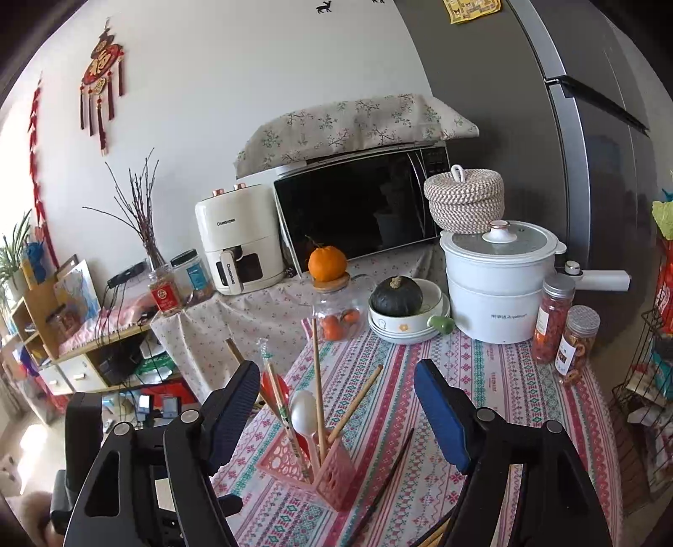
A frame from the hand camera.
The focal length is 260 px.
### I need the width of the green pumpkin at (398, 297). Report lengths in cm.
I'd estimate 10.0 cm.

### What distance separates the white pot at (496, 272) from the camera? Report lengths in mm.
Its depth is about 336 mm.

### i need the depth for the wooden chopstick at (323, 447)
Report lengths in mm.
Looks like 243 mm.

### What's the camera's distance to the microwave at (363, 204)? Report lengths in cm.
That's 59.0 cm.

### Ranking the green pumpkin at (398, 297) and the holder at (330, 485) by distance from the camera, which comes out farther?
The green pumpkin sits farther back.

